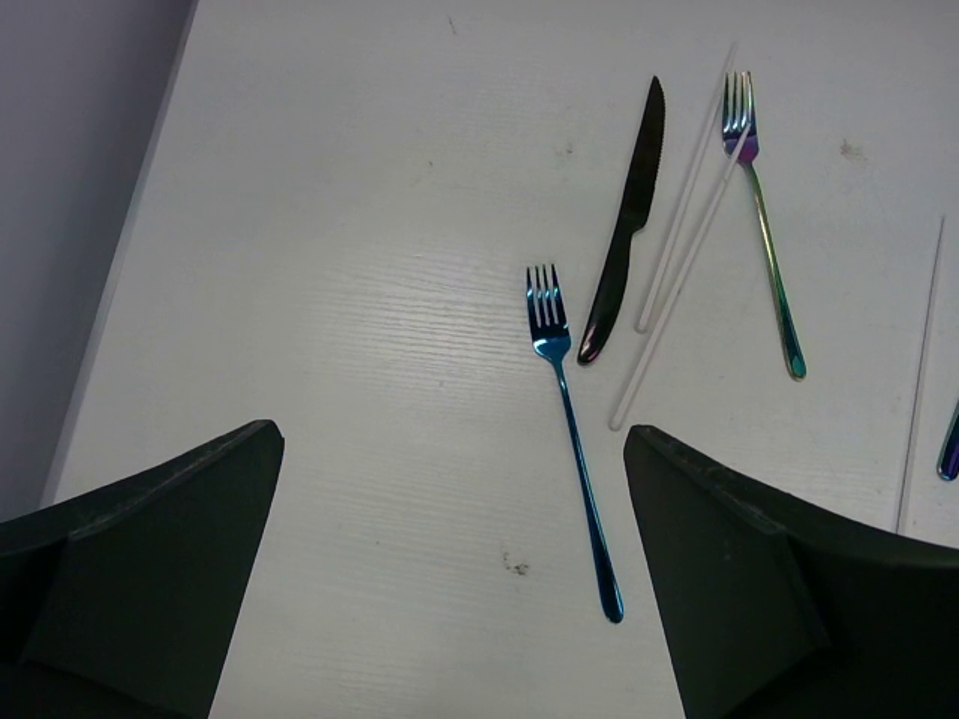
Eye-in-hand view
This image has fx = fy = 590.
(1) If a pointer moved straight across the picture from left to right, would it pass the blue fork seen at (570, 435) before the iridescent fork seen at (764, 225)?
Solution: yes
(2) Looking at the front of a transparency of this image, is the iridescent fork seen at (764, 225) on the left or right of the blue fork seen at (570, 435)?
Solution: right
(3) Pushing a blind up over this picture from the bottom, which disappears first: the iridescent fork seen at (764, 225) or the blue fork seen at (570, 435)?
Solution: the blue fork
(4) Of the gripper's left or right sides in the wrist camera view, which one lacks the black knife seen at (622, 225)?
Solution: left
